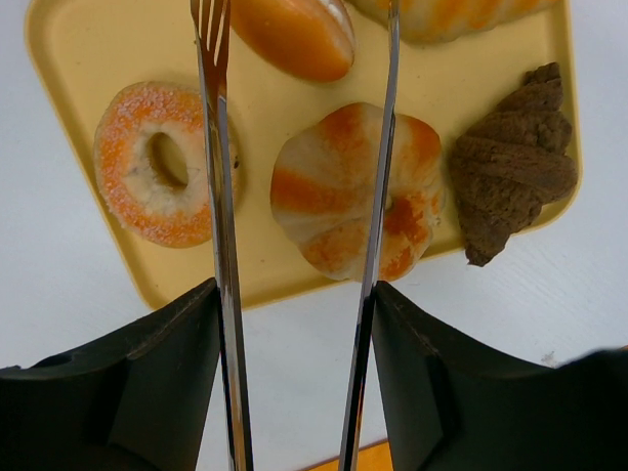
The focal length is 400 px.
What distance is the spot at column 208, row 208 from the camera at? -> 23.3cm
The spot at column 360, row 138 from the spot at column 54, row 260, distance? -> 22.4cm
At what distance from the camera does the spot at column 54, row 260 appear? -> 27.5cm
